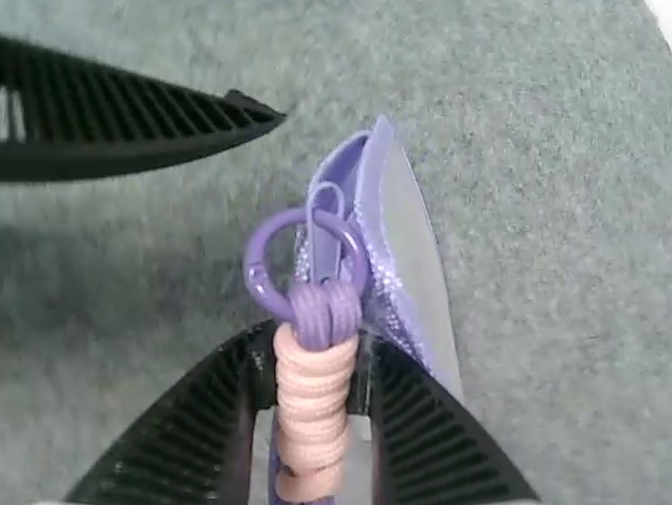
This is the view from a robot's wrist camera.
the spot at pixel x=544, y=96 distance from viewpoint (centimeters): 37.8
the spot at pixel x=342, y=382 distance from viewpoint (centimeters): 10.9
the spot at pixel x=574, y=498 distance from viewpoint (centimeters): 33.1
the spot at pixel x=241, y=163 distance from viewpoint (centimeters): 31.2
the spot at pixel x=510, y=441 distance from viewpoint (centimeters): 32.5
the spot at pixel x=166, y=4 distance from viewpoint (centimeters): 31.9
